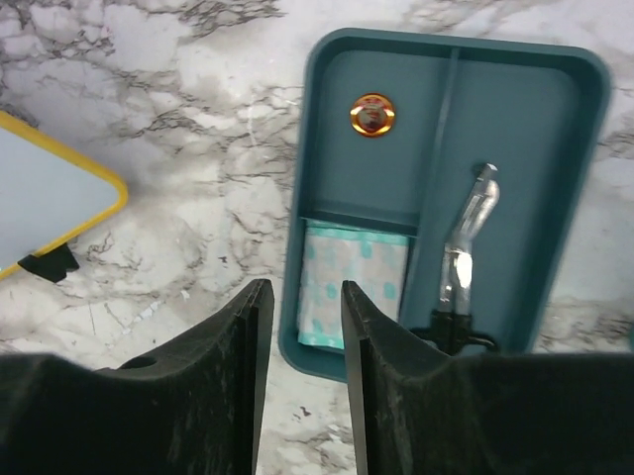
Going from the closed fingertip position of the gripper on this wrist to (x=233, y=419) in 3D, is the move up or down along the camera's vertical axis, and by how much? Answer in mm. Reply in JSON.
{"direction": "down", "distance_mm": 22}

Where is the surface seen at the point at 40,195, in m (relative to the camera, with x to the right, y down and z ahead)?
(-0.175, -0.028, 0.240)

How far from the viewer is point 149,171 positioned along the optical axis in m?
0.283

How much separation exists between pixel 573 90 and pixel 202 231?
0.823 ft

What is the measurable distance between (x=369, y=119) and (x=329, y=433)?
241 mm

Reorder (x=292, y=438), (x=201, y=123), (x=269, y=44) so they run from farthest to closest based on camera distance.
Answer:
(x=292, y=438), (x=201, y=123), (x=269, y=44)

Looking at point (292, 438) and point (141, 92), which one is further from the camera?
point (292, 438)

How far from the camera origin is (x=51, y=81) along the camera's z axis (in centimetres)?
28.1

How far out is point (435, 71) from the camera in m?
0.227

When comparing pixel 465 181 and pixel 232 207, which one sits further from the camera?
pixel 232 207

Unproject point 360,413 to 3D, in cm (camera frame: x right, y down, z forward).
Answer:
(0.9, 3.7, 8.3)

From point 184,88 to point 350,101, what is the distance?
4.47 inches

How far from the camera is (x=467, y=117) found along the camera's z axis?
0.229 meters

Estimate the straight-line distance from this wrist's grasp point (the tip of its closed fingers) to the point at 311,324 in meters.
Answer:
0.144

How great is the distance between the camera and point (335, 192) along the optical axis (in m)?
0.257

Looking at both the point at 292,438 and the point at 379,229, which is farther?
the point at 292,438

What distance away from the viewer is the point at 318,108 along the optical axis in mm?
243

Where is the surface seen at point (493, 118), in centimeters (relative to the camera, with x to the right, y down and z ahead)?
(10.2, -7.2, 22.6)

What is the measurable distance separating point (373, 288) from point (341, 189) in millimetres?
72

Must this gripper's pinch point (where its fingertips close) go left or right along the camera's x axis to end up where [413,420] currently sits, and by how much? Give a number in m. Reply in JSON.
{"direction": "right", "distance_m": 0.017}

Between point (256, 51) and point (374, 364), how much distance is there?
9.12 inches

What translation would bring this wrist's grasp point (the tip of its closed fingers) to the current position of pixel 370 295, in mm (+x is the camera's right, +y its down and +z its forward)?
(41, 19, 121)

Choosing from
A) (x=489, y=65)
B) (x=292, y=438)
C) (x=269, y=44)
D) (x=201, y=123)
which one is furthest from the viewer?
(x=292, y=438)

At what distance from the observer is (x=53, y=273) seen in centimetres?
29.4

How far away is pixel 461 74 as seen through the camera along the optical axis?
224 millimetres

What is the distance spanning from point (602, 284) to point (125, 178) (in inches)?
13.10

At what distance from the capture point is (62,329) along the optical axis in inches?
13.38
